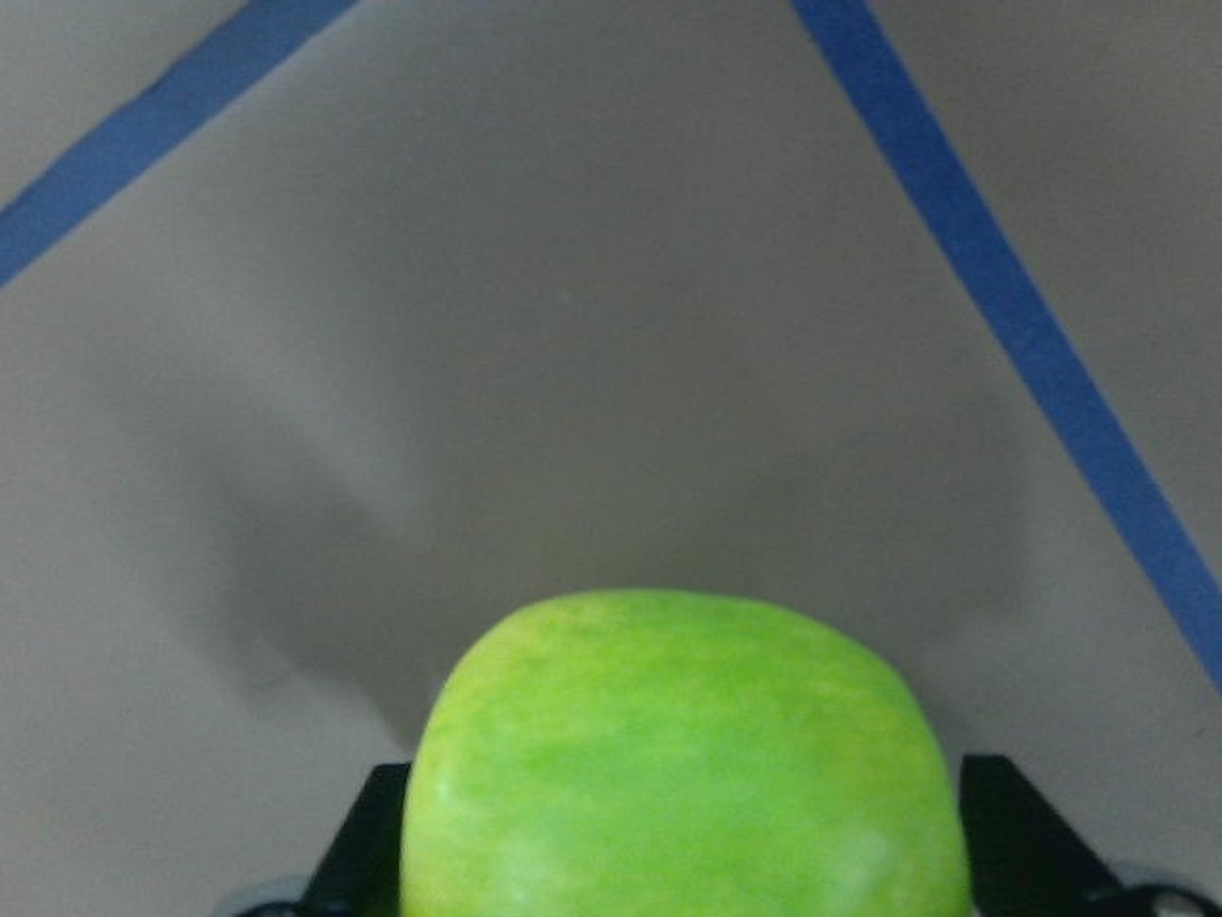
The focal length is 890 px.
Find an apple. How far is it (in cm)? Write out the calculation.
Location: (642, 753)
Endpoints: (419, 753), (940, 753)
Span in pixels = 940 − 419 = 521 px
True span ≈ 8.4 cm
Distance = focal length × true span / span in pixels = 890 × 8.4 / 521 = 14.3 cm
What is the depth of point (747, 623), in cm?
15.1
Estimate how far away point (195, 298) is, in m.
0.156
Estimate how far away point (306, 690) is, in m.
0.178
